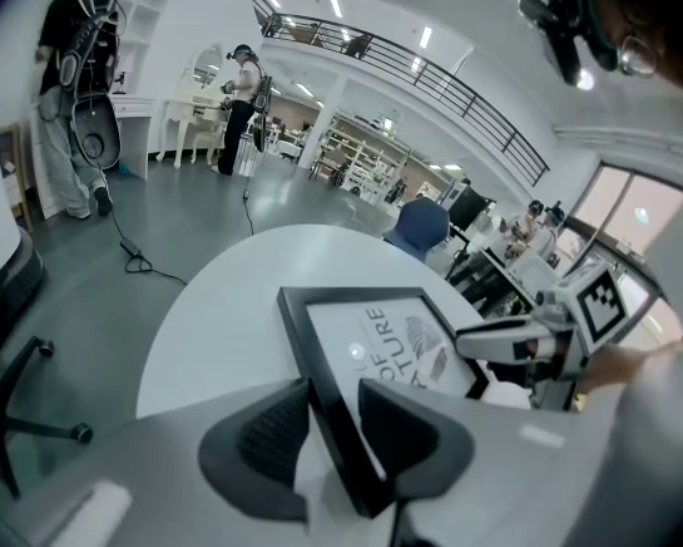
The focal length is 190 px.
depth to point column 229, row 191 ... 1.67 metres.
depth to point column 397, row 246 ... 1.36 metres.
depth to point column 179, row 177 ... 1.42 metres.
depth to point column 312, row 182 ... 3.43 metres.
